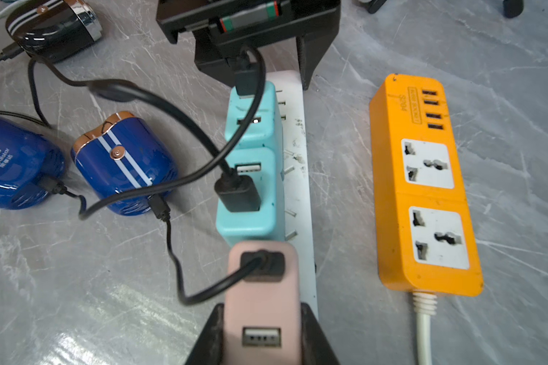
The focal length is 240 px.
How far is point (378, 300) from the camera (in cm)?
16.9
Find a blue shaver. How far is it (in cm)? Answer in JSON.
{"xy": [124, 161], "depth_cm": 16.6}
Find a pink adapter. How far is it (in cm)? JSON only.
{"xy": [260, 297], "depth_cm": 8.2}
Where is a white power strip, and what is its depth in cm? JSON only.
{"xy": [297, 176], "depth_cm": 16.8}
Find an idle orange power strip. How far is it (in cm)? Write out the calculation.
Location: (422, 184)
Edge pixels: (419, 77), (431, 292)
Size in the image = √((431 − 419)² + (292 − 77)²) = 215 px
True size ≈ 15.7 cm
Distance from the camera = focal length × true size ÷ size in the image = 240 × 15.7 ÷ 215 = 17.5 cm
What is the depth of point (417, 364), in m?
0.155
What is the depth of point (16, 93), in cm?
22.4
